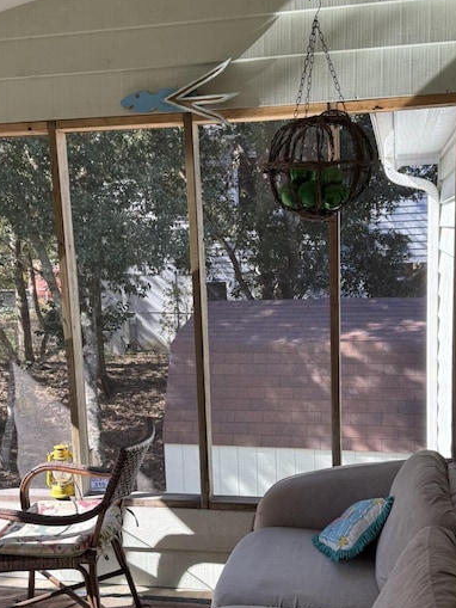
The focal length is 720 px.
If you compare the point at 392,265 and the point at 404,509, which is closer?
the point at 404,509

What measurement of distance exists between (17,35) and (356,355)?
2240 mm

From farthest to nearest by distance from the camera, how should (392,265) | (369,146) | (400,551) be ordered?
(392,265) > (369,146) > (400,551)

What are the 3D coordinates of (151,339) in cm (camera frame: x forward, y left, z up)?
(365, 39, -18)

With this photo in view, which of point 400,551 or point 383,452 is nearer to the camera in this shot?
point 400,551

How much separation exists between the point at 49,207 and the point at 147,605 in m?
2.04

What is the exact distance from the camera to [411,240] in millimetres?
3298

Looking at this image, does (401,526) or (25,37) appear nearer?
(401,526)

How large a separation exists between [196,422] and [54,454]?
740 mm

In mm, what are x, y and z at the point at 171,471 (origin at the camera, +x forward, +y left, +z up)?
(3666, 292, -862)

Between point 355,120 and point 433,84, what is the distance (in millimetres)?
376

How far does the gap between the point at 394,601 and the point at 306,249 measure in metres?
1.88

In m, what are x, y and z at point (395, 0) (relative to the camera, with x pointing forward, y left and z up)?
(3.16, -0.73, 1.31)

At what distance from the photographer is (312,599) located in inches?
95.6

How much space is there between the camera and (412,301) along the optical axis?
10.9 ft

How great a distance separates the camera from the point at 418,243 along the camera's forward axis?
10.8 feet

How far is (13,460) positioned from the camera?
153 inches

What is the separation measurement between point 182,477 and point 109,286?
3.43 ft

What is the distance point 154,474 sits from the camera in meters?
3.69

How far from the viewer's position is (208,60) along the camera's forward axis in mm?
3380

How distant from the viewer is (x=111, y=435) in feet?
12.3

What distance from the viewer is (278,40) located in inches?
130

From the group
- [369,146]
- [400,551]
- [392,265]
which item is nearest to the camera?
[400,551]
